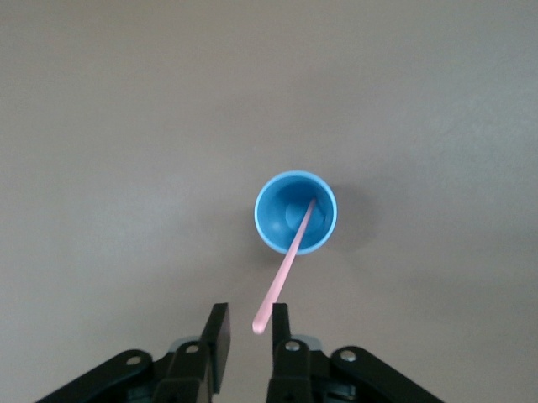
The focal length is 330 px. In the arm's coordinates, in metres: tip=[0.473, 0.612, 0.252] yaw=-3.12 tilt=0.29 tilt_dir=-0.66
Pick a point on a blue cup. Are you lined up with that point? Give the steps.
Blue cup: at (284, 197)
Going straight down, the gripper lands at: (259, 311)
Gap right in the picture ~ -0.017 m (measured parallel to the ground, though from here the point appears right of the landing spot)
Gap up in the picture ~ 0.078 m
Picture right, in the arm's axes = (cos(yaw), sin(yaw)) = (cos(-3.12), sin(-3.12)) = (-1.000, -0.022)
Picture up, in the arm's axes = (-sin(yaw), cos(yaw)) = (0.022, -1.000)
Move = gap right * picture right + gap up * picture up = -0.017 * (-1.000, -0.022) + 0.078 * (0.022, -1.000) = (0.019, -0.078) m
Goal = tip + move = (0.473, 0.612) + (0.019, -0.078) = (0.492, 0.534) m
Length of the move = sqrt(0.019**2 + (-0.078)**2) = 0.080 m
Lined up (within 0.02 m)? 0.080 >= 0.02, so no
